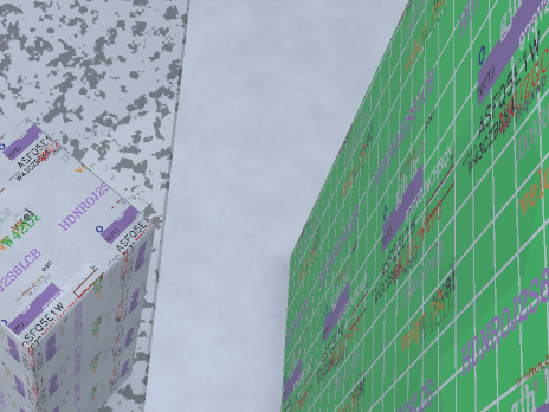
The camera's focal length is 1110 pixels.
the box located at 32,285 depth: 0.425 metres
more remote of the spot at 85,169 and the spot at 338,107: The spot at 338,107
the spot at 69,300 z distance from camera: 0.425 metres
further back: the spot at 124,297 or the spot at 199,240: The spot at 199,240
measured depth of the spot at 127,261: 0.445 metres
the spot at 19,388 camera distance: 0.486 metres
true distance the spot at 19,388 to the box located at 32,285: 0.082 metres
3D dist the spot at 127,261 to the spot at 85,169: 0.041 metres
